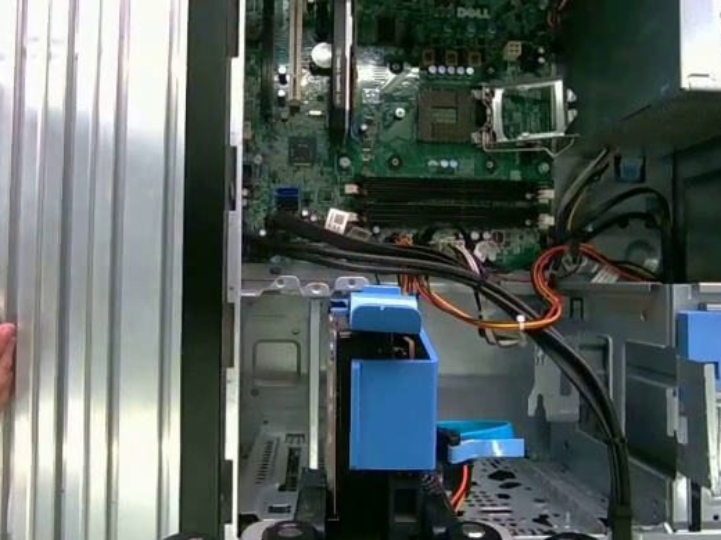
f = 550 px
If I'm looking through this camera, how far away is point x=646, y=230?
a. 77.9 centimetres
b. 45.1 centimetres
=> b.
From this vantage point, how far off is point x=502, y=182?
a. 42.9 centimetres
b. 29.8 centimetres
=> a.
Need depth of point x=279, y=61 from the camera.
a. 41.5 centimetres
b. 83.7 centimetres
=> a.
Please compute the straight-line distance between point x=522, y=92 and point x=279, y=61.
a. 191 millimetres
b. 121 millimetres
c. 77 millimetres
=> a.
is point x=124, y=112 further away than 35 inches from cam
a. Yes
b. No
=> b.
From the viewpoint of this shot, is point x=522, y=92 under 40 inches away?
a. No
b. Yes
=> b.
